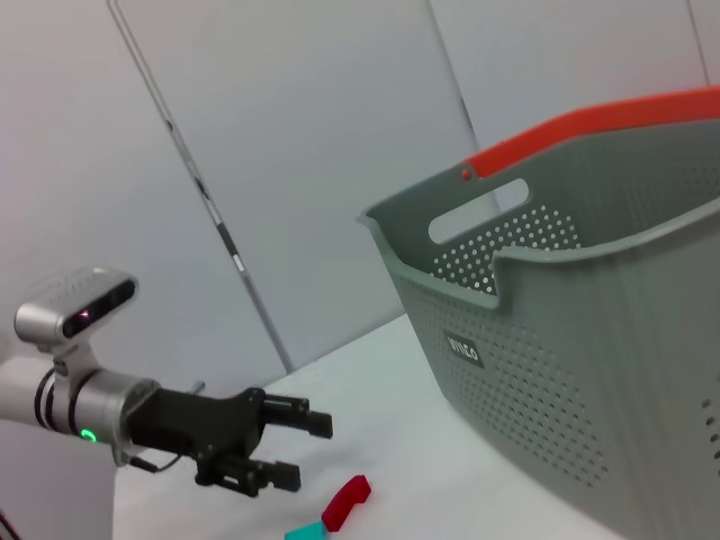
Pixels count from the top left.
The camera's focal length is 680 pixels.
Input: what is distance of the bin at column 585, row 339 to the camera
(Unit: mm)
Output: 341 mm
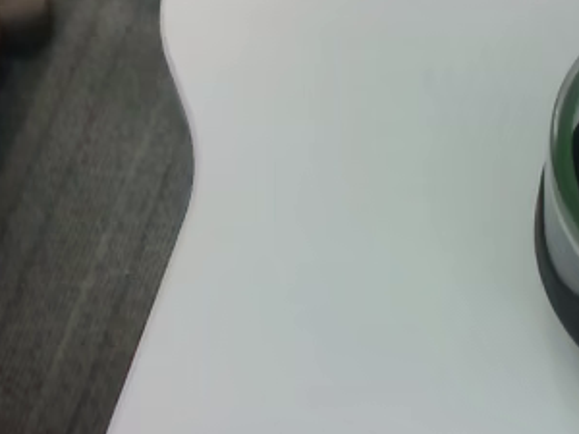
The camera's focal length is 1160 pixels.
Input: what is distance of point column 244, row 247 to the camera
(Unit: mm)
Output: 265 mm
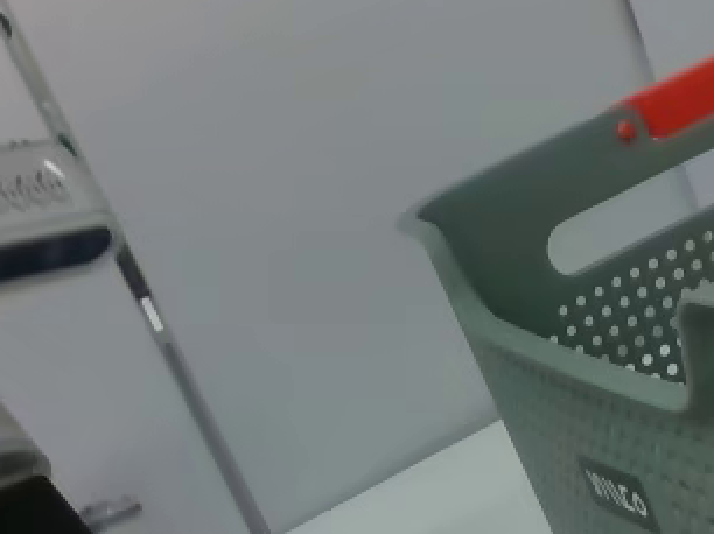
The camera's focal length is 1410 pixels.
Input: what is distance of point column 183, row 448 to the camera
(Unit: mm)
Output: 888 mm
